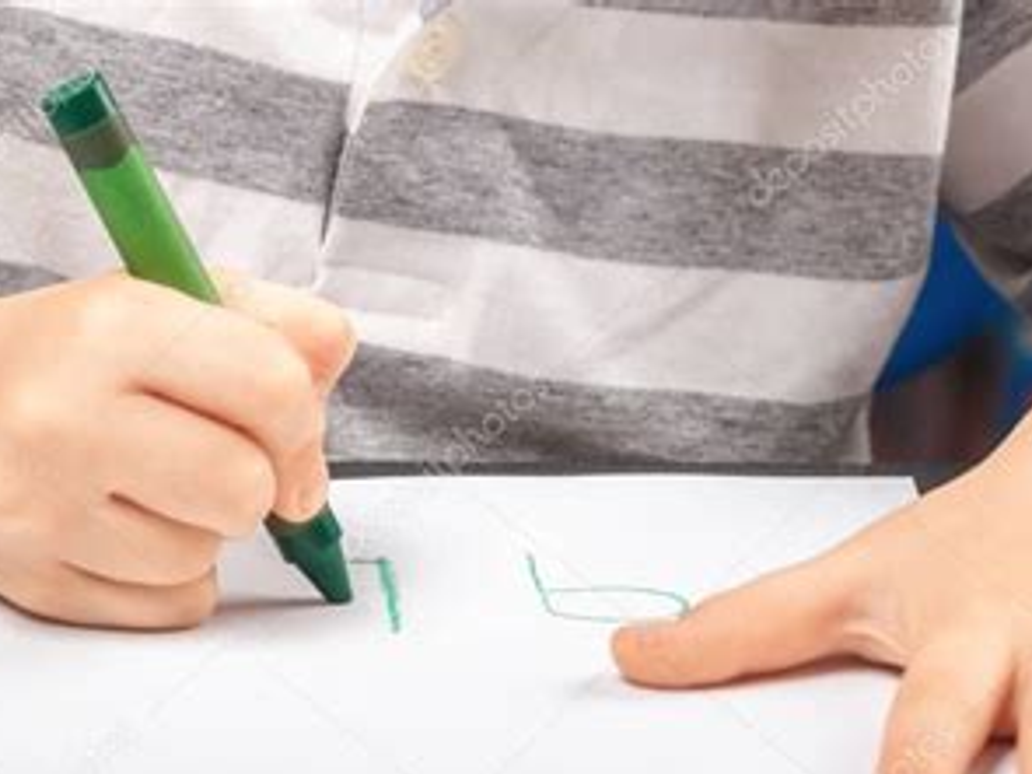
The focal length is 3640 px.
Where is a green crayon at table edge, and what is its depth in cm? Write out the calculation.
Location: (169, 267)
Endpoints: (71, 85), (344, 597)
Apparent size = √((344 − 71)² + (597 − 85)²) = 580 px
Real size ≈ 10.5 cm
Depth = focal length × real size ÷ apparent size = 3640 × 10.5 ÷ 580 = 65.9 cm
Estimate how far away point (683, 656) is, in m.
0.67
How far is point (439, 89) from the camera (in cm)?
79.3
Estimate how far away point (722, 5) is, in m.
0.80
